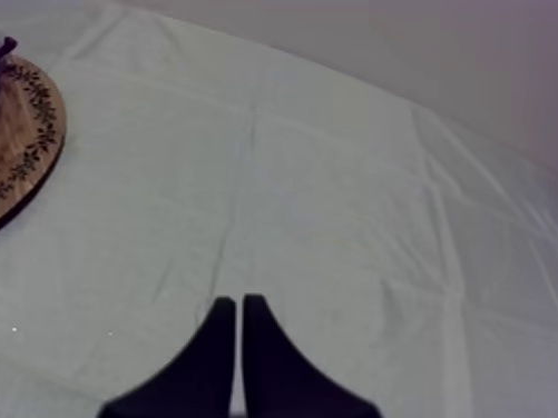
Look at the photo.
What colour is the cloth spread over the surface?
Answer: The cloth is white, looking slightly grey in this light.
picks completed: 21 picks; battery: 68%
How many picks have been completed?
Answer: 21 picks
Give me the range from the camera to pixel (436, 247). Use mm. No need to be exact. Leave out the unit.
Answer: 413
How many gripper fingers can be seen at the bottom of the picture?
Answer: Two fingers
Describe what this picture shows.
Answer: A dark gripper points over a creased pale cloth, with part of a round wooden item with a dark leafy pattern at the left edge.
